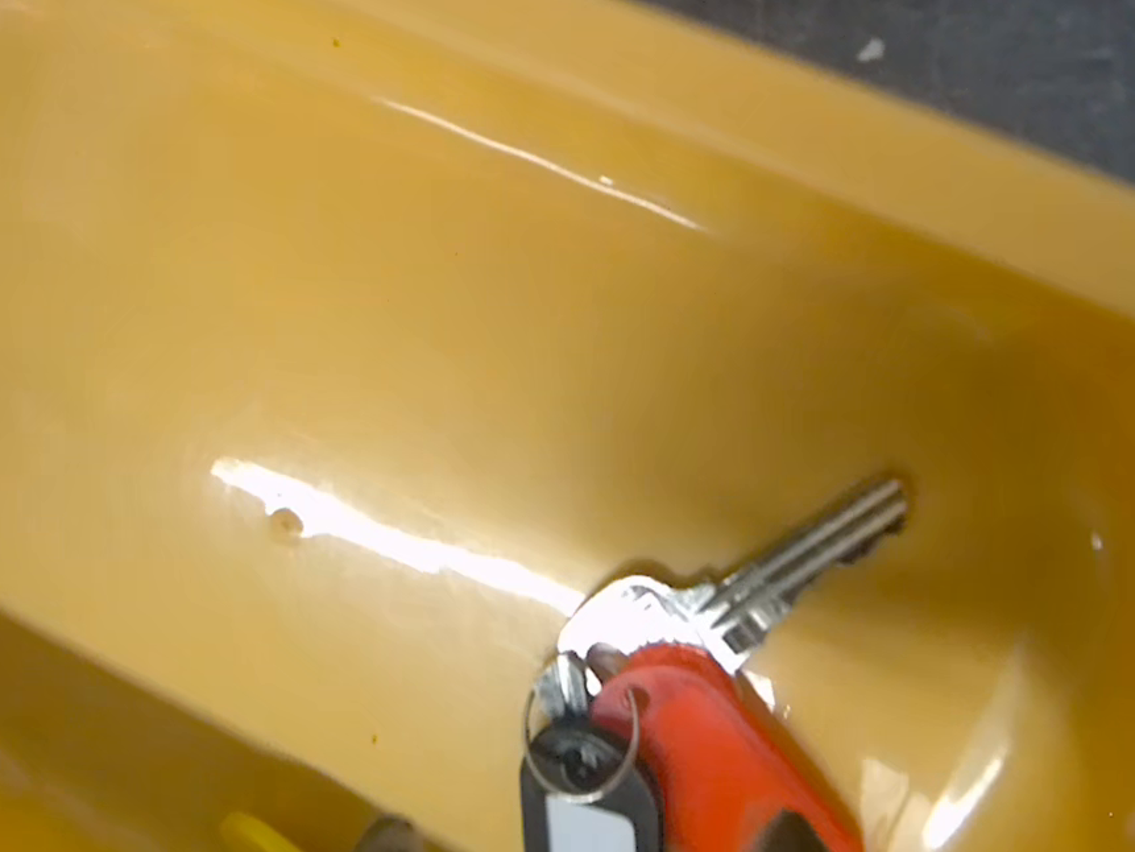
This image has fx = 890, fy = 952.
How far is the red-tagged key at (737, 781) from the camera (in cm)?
12.9
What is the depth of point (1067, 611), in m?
0.112
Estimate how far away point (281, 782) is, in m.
0.150
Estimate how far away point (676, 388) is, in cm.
11.9
